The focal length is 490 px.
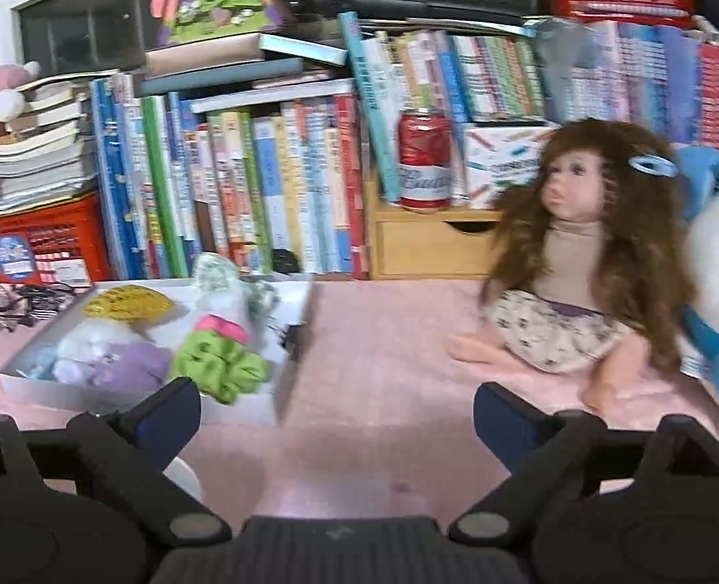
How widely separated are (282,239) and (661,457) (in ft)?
2.051

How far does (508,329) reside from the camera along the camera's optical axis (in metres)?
0.442

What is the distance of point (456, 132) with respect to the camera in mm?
556

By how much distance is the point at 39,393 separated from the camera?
1.304 ft

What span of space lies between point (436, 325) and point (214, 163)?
35.0cm

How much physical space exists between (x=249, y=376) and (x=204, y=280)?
0.157 m

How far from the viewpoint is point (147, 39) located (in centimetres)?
79.4

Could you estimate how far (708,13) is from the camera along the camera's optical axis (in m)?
0.489

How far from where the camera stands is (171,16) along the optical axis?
1.892 feet

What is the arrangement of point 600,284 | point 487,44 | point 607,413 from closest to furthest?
1. point 607,413
2. point 600,284
3. point 487,44

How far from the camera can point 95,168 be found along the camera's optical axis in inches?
23.17

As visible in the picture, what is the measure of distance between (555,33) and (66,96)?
2.078ft

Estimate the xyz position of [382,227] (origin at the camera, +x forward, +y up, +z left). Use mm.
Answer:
(596, 78, -28)

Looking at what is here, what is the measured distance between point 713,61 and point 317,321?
60.5cm

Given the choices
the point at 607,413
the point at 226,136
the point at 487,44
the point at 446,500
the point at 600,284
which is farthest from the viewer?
the point at 226,136

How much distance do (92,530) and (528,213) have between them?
0.463 m

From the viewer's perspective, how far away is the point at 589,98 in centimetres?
50.1

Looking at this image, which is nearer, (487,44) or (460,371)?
(460,371)

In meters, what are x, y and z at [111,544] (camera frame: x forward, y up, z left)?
(0.049, -0.032, 0.030)

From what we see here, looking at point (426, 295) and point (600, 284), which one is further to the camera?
point (426, 295)

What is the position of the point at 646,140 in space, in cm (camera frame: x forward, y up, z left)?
(36.8, 13.0, -25.5)

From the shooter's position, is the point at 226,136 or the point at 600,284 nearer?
the point at 600,284

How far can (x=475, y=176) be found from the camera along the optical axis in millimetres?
556
